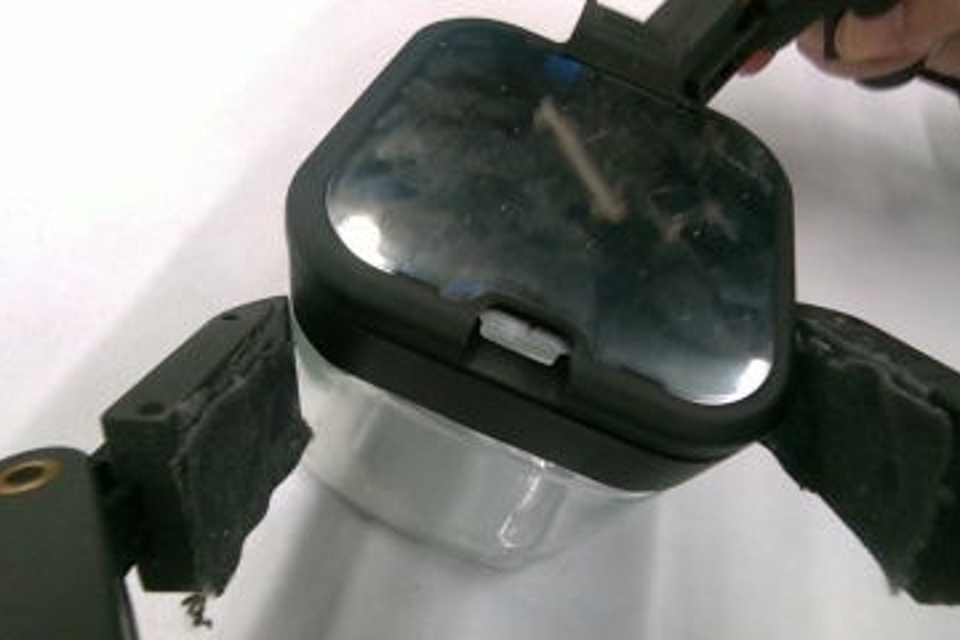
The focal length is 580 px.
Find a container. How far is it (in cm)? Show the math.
Pixel: (542, 270)
Edges: (289, 206), (774, 414)
Span in pixels = √((774 - 289)² + (414 - 206)²) = 528 px
Physical span ≈ 6.6 cm
Distance from the camera = focal length × physical span / span in pixels = 580 × 6.6 / 528 = 7.2 cm
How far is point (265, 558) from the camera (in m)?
0.127
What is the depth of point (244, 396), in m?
0.076
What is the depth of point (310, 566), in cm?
12.8
